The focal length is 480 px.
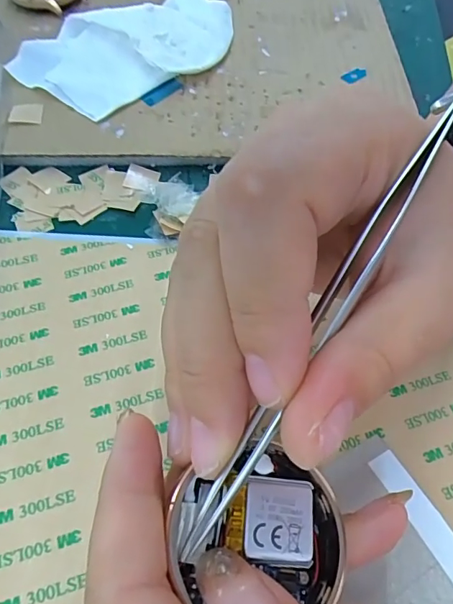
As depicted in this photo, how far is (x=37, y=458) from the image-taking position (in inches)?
6.64

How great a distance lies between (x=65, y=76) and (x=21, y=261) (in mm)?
113

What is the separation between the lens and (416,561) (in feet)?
0.469

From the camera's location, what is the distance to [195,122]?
250 mm

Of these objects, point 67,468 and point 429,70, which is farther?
point 429,70

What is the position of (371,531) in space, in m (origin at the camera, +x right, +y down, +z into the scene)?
(0.037, 0.059, 0.119)

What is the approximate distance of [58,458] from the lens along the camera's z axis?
0.552 ft

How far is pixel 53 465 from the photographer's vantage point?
167 millimetres

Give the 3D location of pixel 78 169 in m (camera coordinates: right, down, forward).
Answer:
(-0.073, -0.066, 0.247)

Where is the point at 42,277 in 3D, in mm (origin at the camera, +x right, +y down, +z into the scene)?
(-78, -10, 210)

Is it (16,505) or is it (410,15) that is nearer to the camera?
(16,505)

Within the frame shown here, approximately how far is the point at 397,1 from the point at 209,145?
20.6 cm

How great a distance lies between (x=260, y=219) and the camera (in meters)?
0.084

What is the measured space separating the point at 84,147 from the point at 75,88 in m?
0.043

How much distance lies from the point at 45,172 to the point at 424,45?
0.813ft

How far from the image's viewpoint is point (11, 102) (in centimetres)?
26.0

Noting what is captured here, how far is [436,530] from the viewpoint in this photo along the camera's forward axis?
5.84 inches

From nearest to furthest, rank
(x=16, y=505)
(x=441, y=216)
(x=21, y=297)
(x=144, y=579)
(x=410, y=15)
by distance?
(x=144, y=579) < (x=441, y=216) < (x=16, y=505) < (x=21, y=297) < (x=410, y=15)

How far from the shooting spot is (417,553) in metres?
0.144

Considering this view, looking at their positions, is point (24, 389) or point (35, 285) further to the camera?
point (35, 285)

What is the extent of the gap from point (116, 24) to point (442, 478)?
276 mm

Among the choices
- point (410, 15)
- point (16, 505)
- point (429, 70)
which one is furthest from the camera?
point (410, 15)

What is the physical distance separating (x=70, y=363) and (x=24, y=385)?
17 mm
